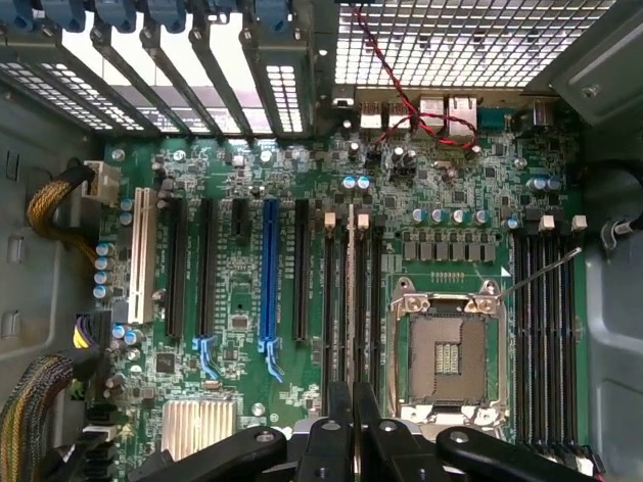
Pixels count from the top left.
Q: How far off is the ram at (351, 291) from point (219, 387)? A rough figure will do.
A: Approximately 0.11 metres.
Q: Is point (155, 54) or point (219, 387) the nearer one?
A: Point (155, 54).
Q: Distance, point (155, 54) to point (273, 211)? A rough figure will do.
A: Approximately 0.12 metres.
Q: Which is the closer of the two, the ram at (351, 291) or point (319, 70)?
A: Point (319, 70).
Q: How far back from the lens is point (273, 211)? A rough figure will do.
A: Approximately 0.26 metres.
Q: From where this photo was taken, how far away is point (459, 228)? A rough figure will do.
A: Approximately 0.27 metres.
